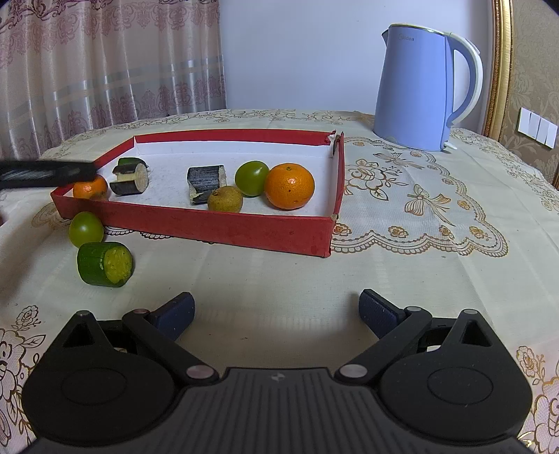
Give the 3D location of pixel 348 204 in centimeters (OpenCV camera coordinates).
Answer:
(6.8, -2.7, 24.5)

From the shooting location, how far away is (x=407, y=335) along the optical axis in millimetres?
70

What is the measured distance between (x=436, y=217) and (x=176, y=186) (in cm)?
27.7

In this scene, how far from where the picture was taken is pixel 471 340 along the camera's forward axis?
68 millimetres

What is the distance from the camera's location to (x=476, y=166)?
0.35 metres

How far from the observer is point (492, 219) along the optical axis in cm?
22.4

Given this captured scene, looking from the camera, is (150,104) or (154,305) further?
(150,104)

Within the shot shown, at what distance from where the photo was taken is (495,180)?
310mm

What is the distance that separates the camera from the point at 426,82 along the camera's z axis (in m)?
0.33

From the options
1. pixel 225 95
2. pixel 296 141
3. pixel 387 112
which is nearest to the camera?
pixel 296 141

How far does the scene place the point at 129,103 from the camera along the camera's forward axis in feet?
2.75

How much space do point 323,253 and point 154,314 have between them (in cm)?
12.3

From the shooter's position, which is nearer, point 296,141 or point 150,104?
point 296,141

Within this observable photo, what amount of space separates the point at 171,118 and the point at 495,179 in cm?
71.6

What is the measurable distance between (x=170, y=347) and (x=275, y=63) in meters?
1.24

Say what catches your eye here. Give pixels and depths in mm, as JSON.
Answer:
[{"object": "green round fruit", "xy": [252, 178], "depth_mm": 236}, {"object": "blue kettle", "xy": [424, 89], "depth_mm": 339}, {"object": "red tray", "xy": [223, 227], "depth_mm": 185}, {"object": "small brownish fruit", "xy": [225, 199], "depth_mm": 211}]

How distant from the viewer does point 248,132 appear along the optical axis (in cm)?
32.6

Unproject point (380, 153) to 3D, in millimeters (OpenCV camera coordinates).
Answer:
(153, -117, 355)
